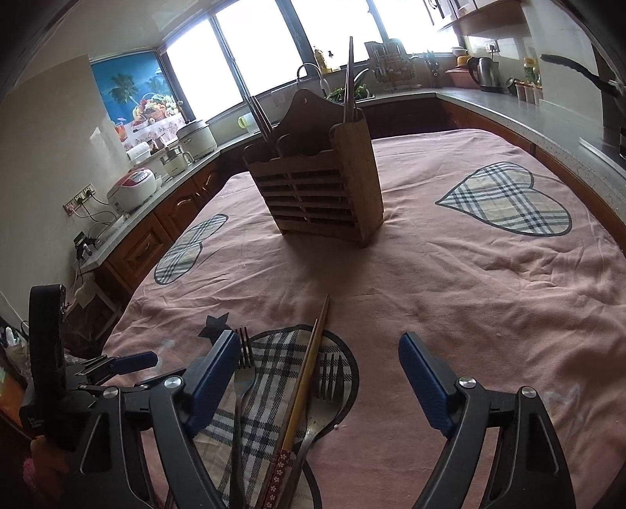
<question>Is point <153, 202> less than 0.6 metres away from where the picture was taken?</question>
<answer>no</answer>
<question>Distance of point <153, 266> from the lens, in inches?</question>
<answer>approximately 38.9 inches</answer>
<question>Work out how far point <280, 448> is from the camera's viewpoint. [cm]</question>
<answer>approximately 13.8 centimetres</answer>
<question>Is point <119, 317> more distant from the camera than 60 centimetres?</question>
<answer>yes</answer>
